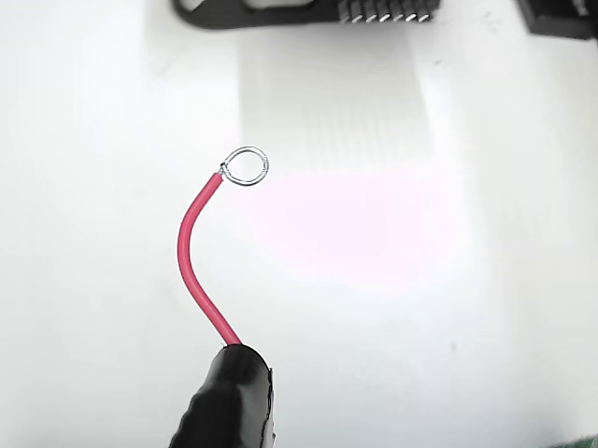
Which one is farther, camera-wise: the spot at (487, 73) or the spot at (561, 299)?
The spot at (487, 73).

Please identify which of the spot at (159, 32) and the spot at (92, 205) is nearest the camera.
The spot at (92, 205).

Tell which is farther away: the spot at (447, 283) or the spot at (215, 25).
The spot at (215, 25).

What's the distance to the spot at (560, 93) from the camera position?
315 millimetres.

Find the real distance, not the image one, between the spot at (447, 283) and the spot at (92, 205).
163 millimetres.

